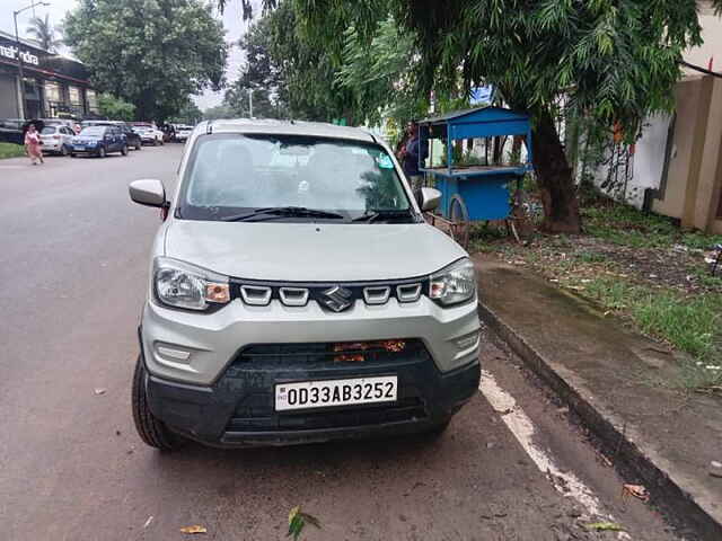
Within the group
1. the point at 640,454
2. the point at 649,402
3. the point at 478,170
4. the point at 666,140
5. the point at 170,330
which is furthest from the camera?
the point at 666,140

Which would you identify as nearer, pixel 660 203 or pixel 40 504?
pixel 40 504

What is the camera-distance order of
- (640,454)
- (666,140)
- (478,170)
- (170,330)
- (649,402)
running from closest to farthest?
(170,330) → (640,454) → (649,402) → (478,170) → (666,140)

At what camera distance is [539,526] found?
2611 millimetres

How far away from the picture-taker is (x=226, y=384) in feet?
8.15

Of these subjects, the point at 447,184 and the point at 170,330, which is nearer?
the point at 170,330

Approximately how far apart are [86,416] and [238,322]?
169 centimetres

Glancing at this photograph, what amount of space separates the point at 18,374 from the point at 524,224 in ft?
22.8

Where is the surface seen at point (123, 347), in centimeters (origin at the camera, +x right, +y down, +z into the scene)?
(-188, 61, 459)

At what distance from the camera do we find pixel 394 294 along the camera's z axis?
8.86 ft

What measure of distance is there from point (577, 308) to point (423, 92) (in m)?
4.67

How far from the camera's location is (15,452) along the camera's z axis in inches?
122

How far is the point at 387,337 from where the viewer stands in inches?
103

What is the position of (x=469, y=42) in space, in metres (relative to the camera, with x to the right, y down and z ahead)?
(1.33, -2.79, 7.08)

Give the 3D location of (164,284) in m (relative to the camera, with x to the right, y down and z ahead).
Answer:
(-0.90, 0.06, 2.65)

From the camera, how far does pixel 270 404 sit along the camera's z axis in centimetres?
252

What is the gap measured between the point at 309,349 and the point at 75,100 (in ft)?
169

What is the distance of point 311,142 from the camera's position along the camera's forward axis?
4086 millimetres

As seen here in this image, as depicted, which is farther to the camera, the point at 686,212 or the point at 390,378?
the point at 686,212

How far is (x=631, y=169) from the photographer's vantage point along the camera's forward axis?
11.3 metres

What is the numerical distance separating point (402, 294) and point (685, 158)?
28.3 feet

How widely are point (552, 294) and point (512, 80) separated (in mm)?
2754

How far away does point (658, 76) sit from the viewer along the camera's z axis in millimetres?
6566
